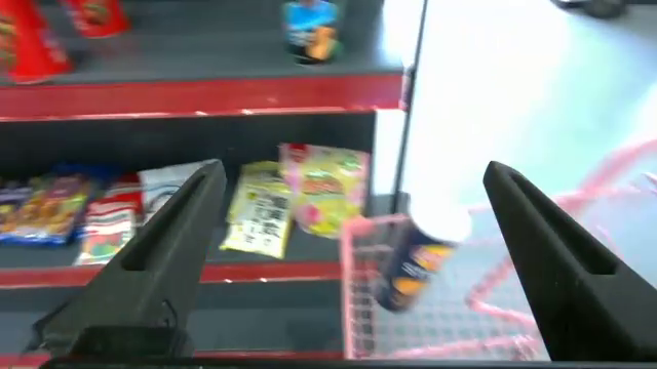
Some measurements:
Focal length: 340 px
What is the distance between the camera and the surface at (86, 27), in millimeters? About 473 mm
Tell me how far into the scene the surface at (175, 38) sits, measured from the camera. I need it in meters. About 0.488 m
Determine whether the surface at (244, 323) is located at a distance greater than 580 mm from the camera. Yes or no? Yes
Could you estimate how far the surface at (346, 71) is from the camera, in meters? About 0.396 m
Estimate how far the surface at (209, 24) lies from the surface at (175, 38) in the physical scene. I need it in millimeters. About 66 mm
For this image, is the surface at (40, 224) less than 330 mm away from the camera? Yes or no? No
